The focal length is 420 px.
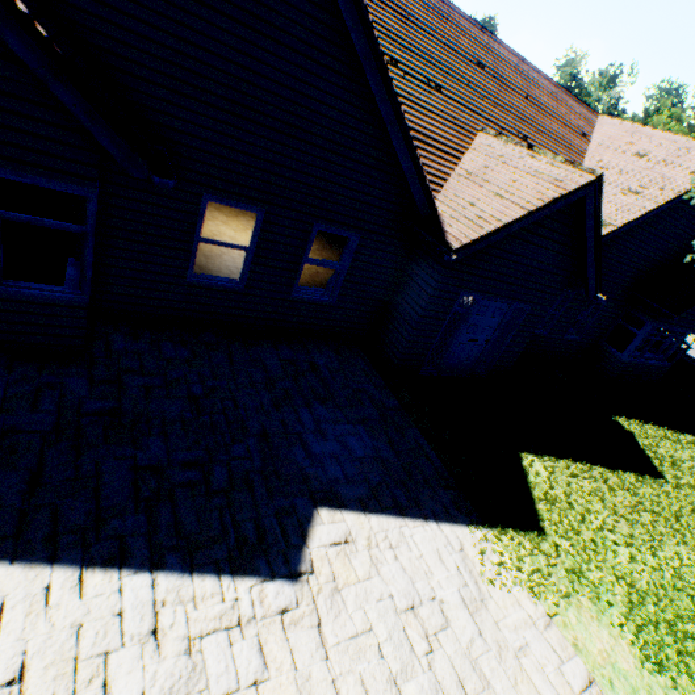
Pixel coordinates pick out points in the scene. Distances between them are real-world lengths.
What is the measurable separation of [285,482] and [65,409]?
9.96ft

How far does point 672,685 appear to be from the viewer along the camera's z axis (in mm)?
5205

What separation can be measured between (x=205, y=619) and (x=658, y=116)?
26.2 m

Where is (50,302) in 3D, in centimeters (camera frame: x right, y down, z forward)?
(-403, -60, 607)

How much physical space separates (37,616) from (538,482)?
7639 mm

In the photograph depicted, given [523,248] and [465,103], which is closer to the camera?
[523,248]

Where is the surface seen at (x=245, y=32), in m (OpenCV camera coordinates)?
(-1.40, -4.38, 6.06)

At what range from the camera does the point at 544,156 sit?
8.83 meters

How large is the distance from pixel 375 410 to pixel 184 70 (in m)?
6.16

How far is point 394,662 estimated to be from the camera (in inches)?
174

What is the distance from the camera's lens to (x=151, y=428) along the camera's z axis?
5973mm

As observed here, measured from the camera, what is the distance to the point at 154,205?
22.7ft

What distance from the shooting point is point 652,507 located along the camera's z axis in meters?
8.67

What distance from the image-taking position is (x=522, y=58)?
13.0 m

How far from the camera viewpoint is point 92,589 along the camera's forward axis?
4.13 meters

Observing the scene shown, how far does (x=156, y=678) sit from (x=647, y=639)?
6422 mm

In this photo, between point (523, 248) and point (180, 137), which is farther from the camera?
point (523, 248)

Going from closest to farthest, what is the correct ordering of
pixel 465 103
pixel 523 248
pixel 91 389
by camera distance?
pixel 91 389
pixel 523 248
pixel 465 103

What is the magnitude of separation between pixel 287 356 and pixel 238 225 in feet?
24.3

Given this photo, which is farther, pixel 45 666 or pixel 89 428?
pixel 89 428

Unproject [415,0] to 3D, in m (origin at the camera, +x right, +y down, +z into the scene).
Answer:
(1.73, -8.59, 10.52)

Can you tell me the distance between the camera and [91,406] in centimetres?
595

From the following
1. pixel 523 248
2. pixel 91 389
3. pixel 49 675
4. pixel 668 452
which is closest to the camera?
pixel 49 675
